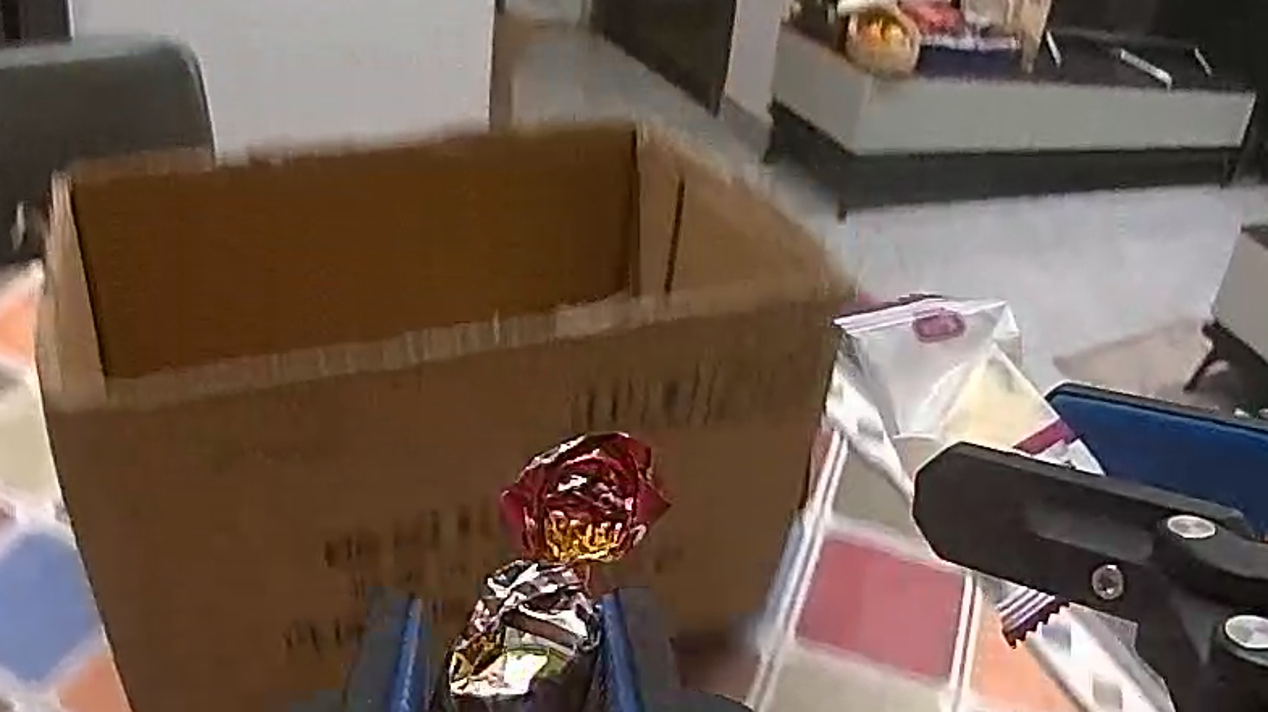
Which is it in the photo: is the twist-wrapped candy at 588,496 to the left or to the right of the cardboard box at 293,467?
Right

Compared with 1.6 inches, is the twist-wrapped candy wider? (yes/no)
No

When the twist-wrapped candy is the comparison point, does the cardboard box at 293,467 sit closer to the camera or farther from it?
Farther

